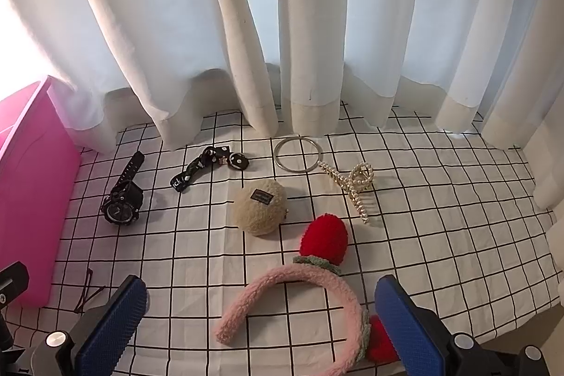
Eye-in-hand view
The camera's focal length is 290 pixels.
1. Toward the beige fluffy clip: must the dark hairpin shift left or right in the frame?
right
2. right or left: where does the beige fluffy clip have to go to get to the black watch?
left
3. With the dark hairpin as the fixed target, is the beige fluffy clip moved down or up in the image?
down
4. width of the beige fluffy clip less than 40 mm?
nope
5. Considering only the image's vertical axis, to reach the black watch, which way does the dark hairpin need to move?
up
